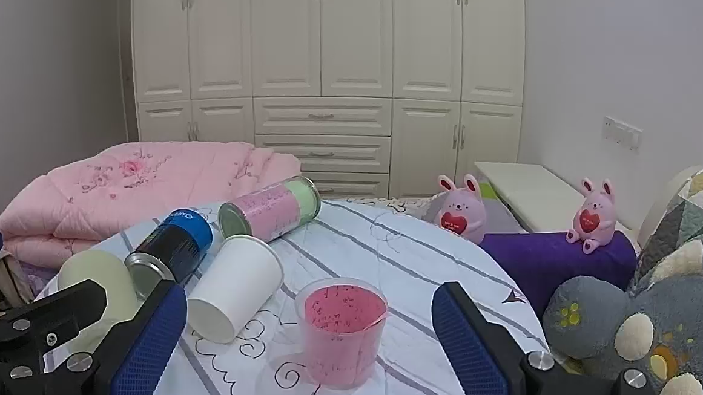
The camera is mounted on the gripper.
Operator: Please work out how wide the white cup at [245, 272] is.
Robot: 57 millimeters
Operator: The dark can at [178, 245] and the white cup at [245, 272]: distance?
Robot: 96 millimeters
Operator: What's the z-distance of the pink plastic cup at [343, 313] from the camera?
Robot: 280 millimeters
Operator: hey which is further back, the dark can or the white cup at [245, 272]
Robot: the dark can
